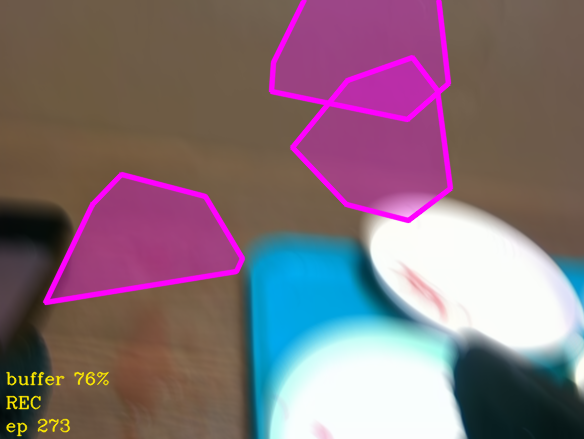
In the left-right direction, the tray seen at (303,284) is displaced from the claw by 4.6 cm right.
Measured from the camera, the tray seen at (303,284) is 36.9 cm away.
